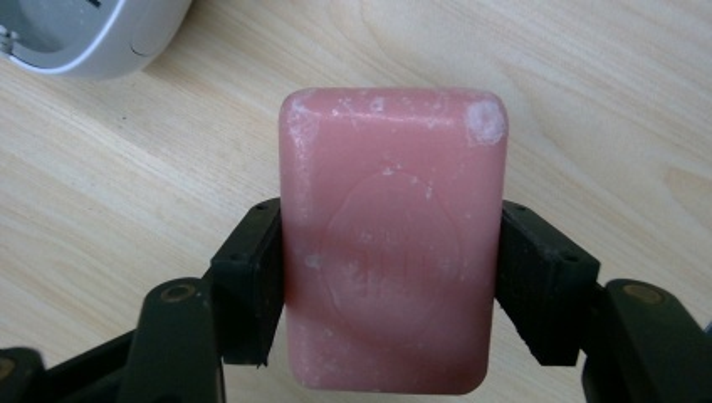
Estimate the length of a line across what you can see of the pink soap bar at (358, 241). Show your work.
Actual size ~ 4.7 cm
Opposite edges: (284, 241), (497, 241)
Size in the image = 497 - 284 = 213 px
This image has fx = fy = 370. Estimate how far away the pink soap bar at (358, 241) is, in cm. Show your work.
Distance from the camera = focal length * actual size / size in the image = 370 * 4.7 / 213 = 8.2 cm
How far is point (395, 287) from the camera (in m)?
0.080
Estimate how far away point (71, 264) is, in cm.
19.4
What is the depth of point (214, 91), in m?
0.172
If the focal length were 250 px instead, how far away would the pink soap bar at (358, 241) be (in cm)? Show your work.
Distance from the camera = focal length * actual size / size in the image = 250 * 4.7 / 213 = 5.5 cm
